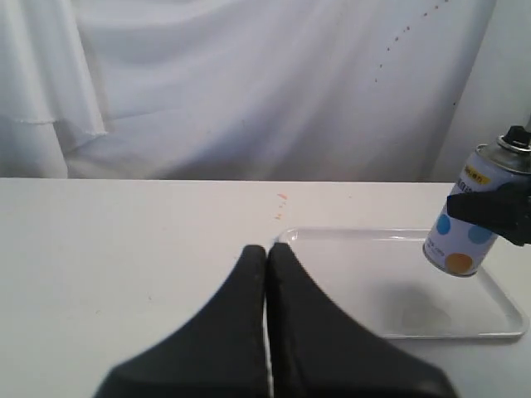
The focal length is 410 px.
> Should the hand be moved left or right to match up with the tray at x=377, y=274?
right
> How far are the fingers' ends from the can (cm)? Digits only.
34.8
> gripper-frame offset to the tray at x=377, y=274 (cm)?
14.6 to the right, 23.0 down and 35.8 forward
